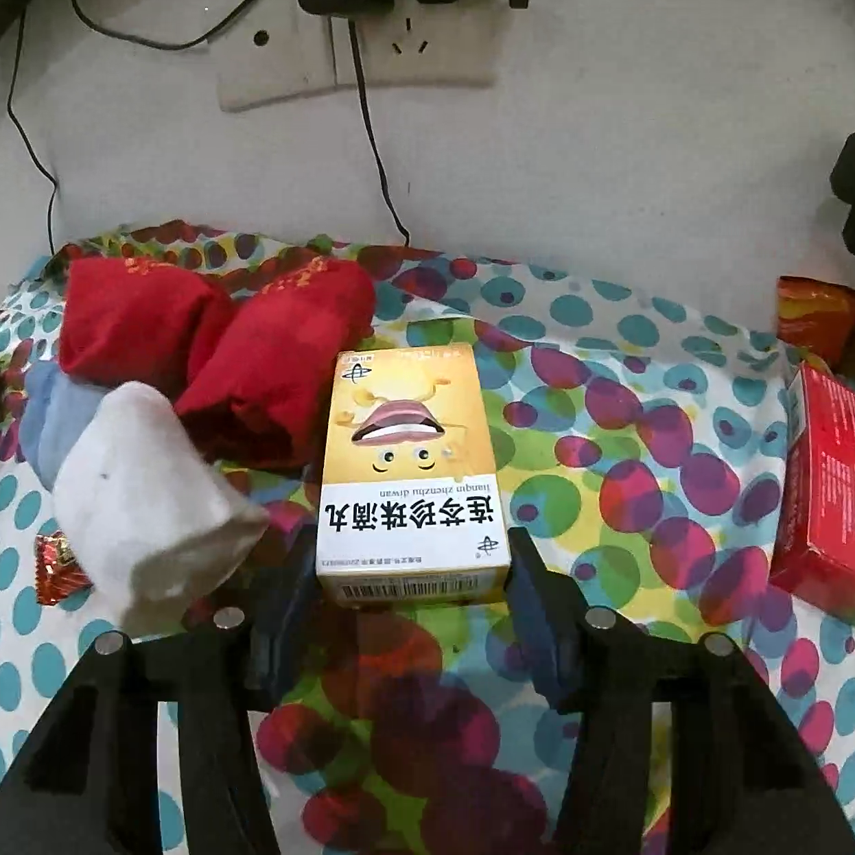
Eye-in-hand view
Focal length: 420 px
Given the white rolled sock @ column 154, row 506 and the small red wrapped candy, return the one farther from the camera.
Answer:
small red wrapped candy
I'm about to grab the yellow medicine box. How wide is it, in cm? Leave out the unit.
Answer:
4.9
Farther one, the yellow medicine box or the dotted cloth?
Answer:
dotted cloth
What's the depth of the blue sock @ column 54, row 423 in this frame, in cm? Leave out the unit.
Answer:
12.9
